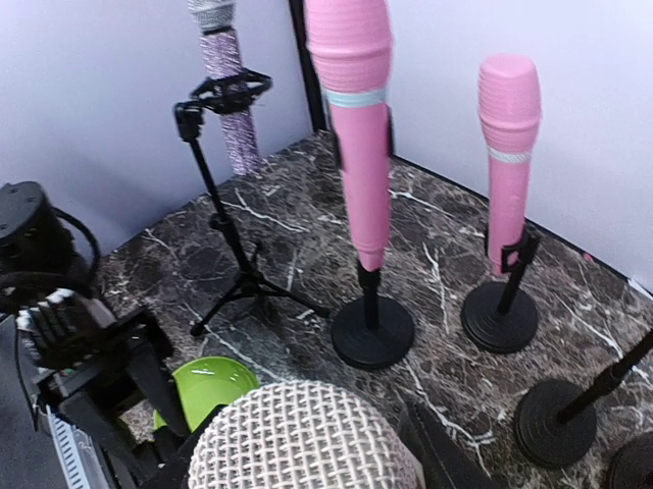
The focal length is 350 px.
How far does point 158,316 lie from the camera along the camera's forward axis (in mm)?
525

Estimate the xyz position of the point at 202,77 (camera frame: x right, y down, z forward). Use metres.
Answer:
(-0.247, -0.362, 0.669)

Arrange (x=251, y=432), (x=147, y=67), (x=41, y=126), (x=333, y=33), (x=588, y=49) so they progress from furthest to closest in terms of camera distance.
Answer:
(x=147, y=67) → (x=41, y=126) → (x=588, y=49) → (x=333, y=33) → (x=251, y=432)

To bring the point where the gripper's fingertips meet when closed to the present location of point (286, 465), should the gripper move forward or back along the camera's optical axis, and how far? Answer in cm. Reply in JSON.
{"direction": "back", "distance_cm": 4.5}

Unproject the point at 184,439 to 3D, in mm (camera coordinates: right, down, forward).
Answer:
(-80, 117, 178)

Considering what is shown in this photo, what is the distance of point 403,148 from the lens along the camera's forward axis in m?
0.751

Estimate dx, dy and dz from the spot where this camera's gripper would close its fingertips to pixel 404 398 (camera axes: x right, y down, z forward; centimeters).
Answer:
(10.4, 13.0, 28.6)

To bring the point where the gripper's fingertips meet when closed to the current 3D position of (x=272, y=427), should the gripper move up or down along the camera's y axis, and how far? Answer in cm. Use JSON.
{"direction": "up", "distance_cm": 2.0}

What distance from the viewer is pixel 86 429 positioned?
6.07 inches

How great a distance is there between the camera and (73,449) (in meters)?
0.358

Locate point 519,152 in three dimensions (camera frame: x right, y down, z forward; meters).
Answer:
(0.138, -0.064, 0.206)

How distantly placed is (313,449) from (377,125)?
0.177 metres

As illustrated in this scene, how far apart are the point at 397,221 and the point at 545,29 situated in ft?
1.326

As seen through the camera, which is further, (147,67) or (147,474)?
(147,67)

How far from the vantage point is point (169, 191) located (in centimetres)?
75.0

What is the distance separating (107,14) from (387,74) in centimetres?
62.2

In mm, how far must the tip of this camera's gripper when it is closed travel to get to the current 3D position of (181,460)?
43

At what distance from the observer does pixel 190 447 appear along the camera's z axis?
6.8 cm

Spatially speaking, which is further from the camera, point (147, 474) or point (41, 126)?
point (41, 126)

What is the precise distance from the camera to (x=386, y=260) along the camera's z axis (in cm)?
53.9

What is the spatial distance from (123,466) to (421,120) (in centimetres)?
78.0

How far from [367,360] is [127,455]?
1.007ft

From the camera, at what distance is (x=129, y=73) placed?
561 mm

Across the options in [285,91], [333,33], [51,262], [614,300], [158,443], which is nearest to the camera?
[333,33]

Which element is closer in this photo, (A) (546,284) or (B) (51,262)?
(B) (51,262)

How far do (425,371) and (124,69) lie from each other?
28.64 inches

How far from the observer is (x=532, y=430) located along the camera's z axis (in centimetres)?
30.2
